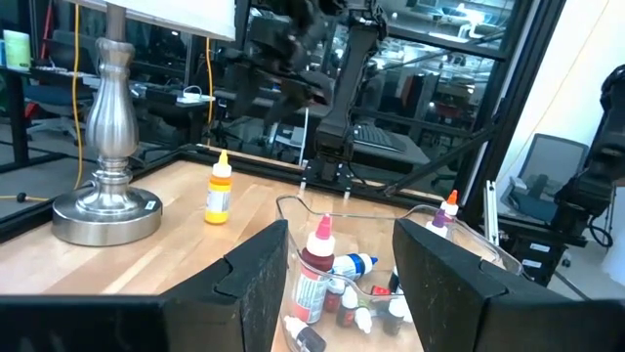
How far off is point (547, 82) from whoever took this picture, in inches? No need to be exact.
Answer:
About 129 in
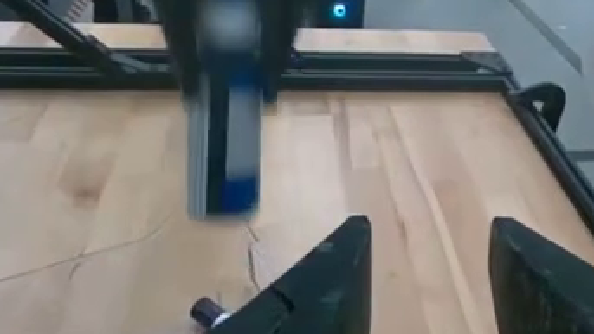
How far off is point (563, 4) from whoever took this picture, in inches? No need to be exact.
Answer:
About 142 in
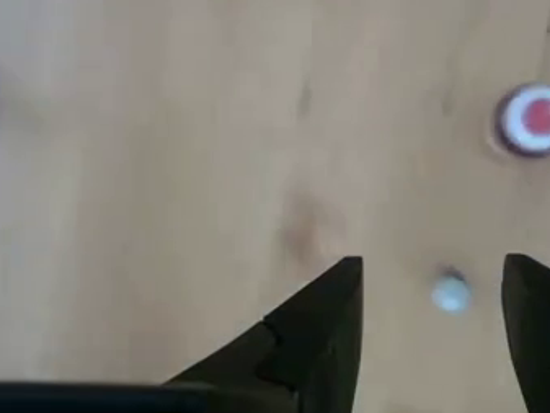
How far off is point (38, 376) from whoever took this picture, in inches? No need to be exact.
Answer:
About 15 in
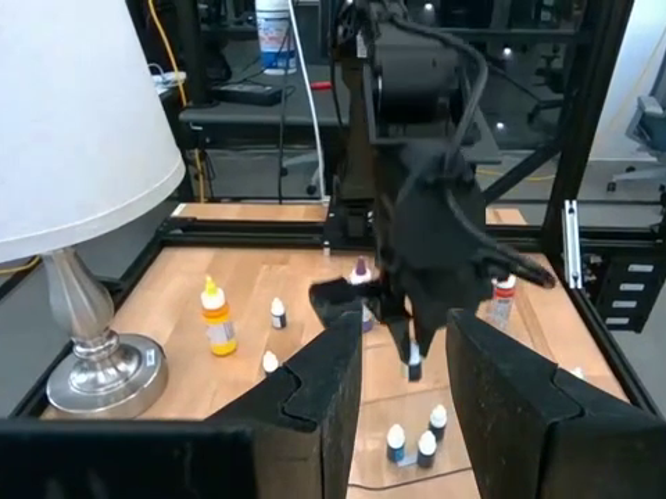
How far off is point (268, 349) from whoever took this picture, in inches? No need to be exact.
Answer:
About 25 in
